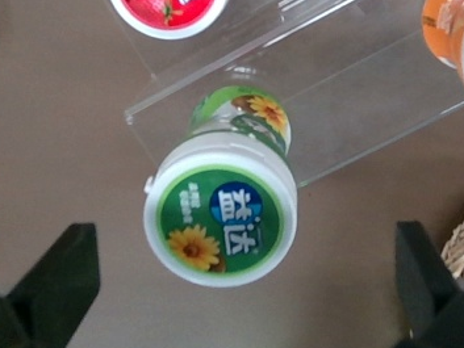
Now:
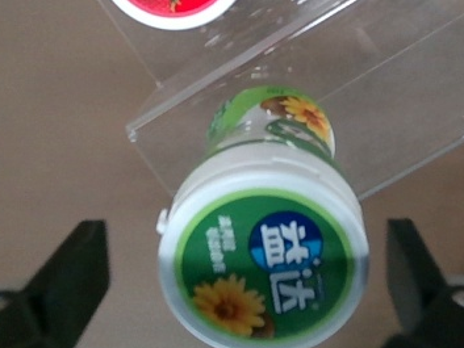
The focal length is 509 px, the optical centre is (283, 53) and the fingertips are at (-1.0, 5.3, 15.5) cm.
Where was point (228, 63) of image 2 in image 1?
[209, 65]
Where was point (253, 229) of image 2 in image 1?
[213, 193]
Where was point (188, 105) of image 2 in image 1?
[175, 97]
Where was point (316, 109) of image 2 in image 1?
[276, 107]
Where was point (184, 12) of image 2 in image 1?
[175, 26]
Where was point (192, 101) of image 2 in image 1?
[179, 94]
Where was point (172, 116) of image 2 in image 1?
[162, 105]
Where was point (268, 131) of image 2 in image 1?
[233, 123]
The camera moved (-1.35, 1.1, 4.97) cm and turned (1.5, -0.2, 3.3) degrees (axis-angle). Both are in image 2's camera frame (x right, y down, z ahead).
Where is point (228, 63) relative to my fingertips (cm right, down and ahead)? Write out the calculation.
In image 1: (209, 65)
Lens distortion: small
With the camera's turn undone = (209, 65) rotated by (-1.5, 0.2, -3.3) degrees = (212, 83)
Parallax in y = 83 - 63 = 20 px
Pixels from centre = 83 - 53 = 30 px
Depth = (focal length × move down - pixels from centre × move ahead) / parallax = (509 × 1.1 - 30 × 4.97) / 20 = (559.9 - 149.1) / 20 = 410.8 / 20 = 20.5 cm
Right of the camera = (x - centre x) × depth / focal length = (228 - 283) × 20.5 / 509 = -2.2 cm
Down from the camera = (y - centre y) × depth / focal length = (63 - 53) × 20.5 / 509 = 0.4 cm
From the fingertips = (right, down, depth) - fingertips = (-2.2, 0.4, 20.5) - (-1.0, 5.3, 15.5) = (-1.2, -4.9, 5.0) cm
Would closing now pinch that exact spot? no
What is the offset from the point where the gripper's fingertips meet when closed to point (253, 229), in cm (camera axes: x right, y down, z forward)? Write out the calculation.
In image 1: (213, 193)
Lens distortion: small
With the camera's turn undone = (213, 193) rotated by (-1.5, 0.2, -3.3) degrees = (223, 211)
Parallax in x = 223 - 253 = -30 px
Pixels from centre = 223 - 283 = -60 px
Depth = (focal length × move right - pixels from centre × move ahead) / parallax = (509 × (-1.35) - (-60) × 4.97) / (-30) = (-687.15 - (-298.2)) / (-30) = -388.95 / (-30) = 13.0 cm
Right of the camera = (x - centre x) × depth / focal length = (253 - 283) × 13.0 / 509 = -0.8 cm
Down from the camera = (y - centre y) × depth / focal length = (229 - 53) × 13.0 / 509 = 4.5 cm
From the fingertips = (right, down, depth) - fingertips = (-0.8, 4.5, 13.0) - (-1.0, 5.3, 15.5) = (0.2, -0.8, -2.5) cm
Would closing now pinch that exact spot? maybe
